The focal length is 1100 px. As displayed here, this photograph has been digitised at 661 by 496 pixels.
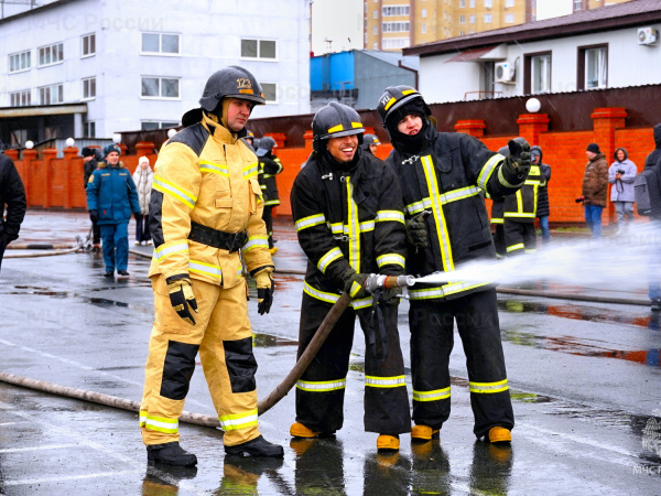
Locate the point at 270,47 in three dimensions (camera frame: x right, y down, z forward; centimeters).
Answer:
(-331, -1101, 6052)

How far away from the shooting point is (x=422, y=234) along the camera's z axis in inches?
240

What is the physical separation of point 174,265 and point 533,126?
68.5 feet

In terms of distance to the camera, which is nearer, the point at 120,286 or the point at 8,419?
the point at 8,419

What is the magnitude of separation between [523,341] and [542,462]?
432 cm

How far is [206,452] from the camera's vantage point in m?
6.04

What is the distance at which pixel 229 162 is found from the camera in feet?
19.2

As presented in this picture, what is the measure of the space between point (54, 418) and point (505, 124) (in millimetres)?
21011

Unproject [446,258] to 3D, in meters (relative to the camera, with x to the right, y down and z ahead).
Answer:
(0.66, 0.06, 6.27)

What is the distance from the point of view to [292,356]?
9120 millimetres

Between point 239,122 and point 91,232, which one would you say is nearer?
point 239,122

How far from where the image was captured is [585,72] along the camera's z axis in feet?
110

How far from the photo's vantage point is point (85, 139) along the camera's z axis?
50.9 metres

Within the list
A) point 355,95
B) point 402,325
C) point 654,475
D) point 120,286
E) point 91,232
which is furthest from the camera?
point 355,95

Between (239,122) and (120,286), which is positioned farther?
(120,286)

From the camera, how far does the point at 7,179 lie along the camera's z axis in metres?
8.71

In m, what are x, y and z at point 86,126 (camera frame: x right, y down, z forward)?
(-12.80, -6.39, 57.41)

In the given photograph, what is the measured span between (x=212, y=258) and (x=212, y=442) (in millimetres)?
1183

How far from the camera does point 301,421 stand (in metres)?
6.35

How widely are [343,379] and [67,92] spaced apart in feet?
184

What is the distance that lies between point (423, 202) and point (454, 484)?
1.72 m

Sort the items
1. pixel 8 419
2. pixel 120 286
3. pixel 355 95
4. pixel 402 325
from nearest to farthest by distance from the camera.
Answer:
pixel 8 419, pixel 402 325, pixel 120 286, pixel 355 95

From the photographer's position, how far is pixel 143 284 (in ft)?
49.3
